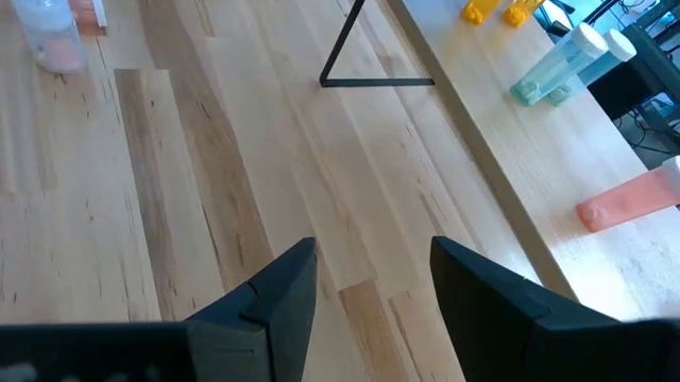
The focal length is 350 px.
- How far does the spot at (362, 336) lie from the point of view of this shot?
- 28.9 centimeters
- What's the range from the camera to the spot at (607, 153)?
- 30.0 centimeters
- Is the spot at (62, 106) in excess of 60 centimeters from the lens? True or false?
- false
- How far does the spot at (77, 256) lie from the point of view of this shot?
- 23.2 centimeters
